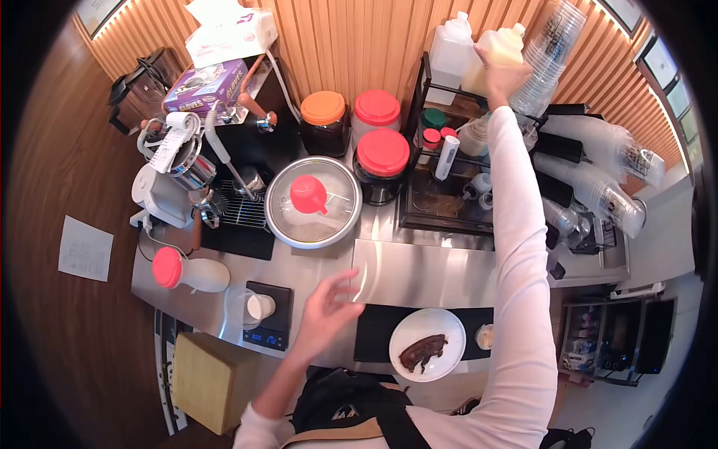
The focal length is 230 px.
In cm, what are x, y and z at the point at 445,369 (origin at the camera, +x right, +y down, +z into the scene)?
(24.0, 40.5, 50.7)

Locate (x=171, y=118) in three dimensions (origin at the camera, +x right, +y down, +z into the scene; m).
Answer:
(-0.407, -0.227, 0.336)

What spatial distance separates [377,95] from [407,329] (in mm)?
617

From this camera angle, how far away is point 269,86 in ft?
1.348

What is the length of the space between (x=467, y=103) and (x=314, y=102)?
404mm

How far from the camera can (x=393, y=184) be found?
0.594 meters

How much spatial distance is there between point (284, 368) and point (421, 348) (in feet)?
1.306

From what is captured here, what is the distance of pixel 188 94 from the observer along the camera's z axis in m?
0.343

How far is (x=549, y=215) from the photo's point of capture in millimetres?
419

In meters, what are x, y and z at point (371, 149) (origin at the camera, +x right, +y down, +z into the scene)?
(0.028, -0.162, 0.495)

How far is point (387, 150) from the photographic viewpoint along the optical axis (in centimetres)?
48.3

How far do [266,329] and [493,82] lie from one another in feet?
2.457

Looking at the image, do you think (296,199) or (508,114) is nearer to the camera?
(508,114)

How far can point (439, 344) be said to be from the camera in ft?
1.743

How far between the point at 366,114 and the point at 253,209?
391 millimetres

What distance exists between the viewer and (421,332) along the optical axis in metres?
0.546

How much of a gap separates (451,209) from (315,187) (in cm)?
40.4

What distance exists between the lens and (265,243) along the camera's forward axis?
0.611 meters

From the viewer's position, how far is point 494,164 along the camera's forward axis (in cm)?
28.9
